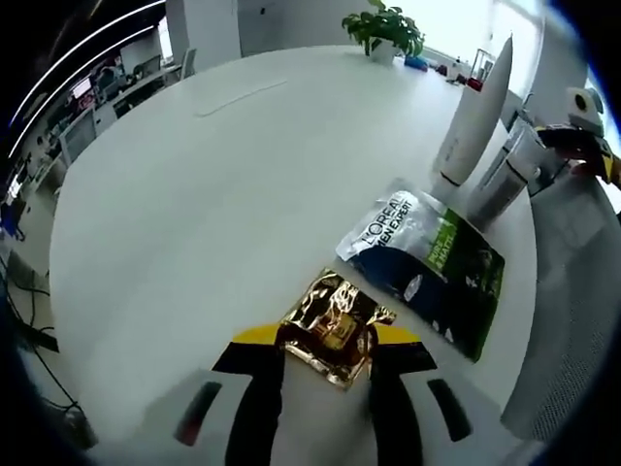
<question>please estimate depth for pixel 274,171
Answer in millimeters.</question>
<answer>203 mm</answer>
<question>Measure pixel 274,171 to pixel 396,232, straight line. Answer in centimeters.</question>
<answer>13.3 cm</answer>
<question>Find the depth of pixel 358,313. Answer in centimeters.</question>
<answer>12.9 cm</answer>
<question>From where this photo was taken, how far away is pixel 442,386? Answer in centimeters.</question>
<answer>4.6 cm</answer>
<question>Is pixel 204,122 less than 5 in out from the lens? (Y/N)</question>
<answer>N</answer>
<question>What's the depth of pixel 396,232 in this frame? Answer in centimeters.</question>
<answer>16.0 cm</answer>
